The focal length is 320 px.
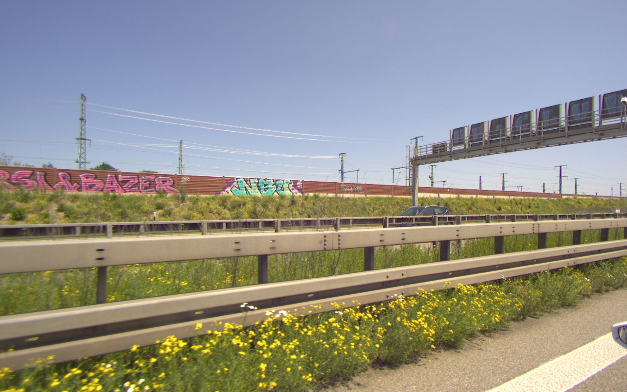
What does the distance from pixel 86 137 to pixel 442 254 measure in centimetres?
4459

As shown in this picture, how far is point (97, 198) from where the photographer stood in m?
28.9

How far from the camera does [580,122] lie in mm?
22231

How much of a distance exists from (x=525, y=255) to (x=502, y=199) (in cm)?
6048

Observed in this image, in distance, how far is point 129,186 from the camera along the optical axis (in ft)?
104

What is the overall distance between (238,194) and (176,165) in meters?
35.4

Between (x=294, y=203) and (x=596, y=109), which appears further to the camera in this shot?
(x=294, y=203)

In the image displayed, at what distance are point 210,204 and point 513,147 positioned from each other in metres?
27.3

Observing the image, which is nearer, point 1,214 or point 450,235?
point 450,235

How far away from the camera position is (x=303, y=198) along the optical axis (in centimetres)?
3891

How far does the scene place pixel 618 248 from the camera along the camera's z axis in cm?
649

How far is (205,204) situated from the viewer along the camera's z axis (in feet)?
105

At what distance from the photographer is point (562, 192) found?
73.5 metres

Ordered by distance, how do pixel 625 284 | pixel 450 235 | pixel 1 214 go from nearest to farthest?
pixel 450 235
pixel 625 284
pixel 1 214

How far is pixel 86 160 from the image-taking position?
3806 cm

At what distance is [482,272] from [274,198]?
33776 mm

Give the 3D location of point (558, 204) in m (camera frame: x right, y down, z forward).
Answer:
(47.40, 1.10, 62.86)

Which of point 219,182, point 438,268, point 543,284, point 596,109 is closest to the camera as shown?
point 438,268

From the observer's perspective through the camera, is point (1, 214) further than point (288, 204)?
No

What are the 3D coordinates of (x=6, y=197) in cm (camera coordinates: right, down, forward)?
(-2410, -4, 2502)

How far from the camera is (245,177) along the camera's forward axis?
123ft

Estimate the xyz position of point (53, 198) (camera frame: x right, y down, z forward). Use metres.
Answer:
(-22.37, 0.02, 27.36)

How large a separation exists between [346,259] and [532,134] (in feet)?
81.0
